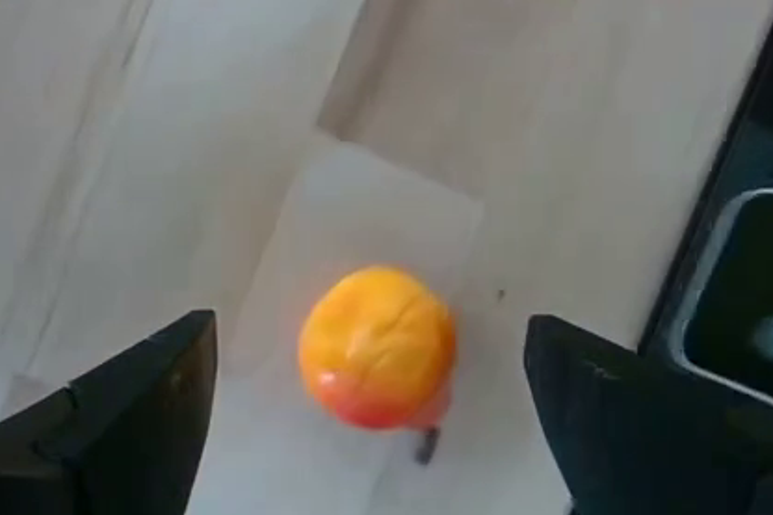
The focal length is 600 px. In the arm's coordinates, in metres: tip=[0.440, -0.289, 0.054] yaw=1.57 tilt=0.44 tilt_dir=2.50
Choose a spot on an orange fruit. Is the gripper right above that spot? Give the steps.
Orange fruit: pixel (378, 330)
Going straight down, the gripper lands at: (364, 345)
Gap right in the image ≈ 0.004 m
Gap up in the image ≈ 0.003 m
Image right, in the arm's axes = (cos(yaw), sin(yaw)) = (cos(1.57), sin(1.57)) = (0.001, 1.000)
Image up, in the arm's axes = (-sin(yaw), cos(yaw)) = (-1.000, 0.001)
Move = gap right · image right + gap up · image up = 0.004 · (0.001, 1.000) + 0.003 · (-1.000, 0.001) = (-0.003, 0.004) m
Goal = tip + move = (0.440, -0.289) + (-0.003, 0.004) = (0.437, -0.285) m
Length of the move = √((-0.003)² + 0.004²) = 0.005 m
Lined up (within 0.02 m)? 0.005 < 0.02, so yes
